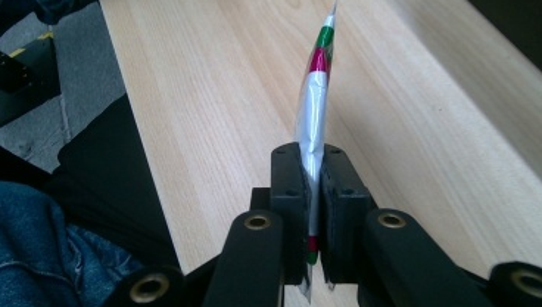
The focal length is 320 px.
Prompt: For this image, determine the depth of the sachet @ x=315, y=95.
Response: 9.6 cm

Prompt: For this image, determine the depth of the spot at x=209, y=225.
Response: 17.1 cm

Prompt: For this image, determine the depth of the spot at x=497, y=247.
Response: 13.2 cm

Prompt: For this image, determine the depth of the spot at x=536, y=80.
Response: 14.7 cm

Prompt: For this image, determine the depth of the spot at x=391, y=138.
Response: 15.8 cm

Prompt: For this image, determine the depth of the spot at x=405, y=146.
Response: 15.4 cm

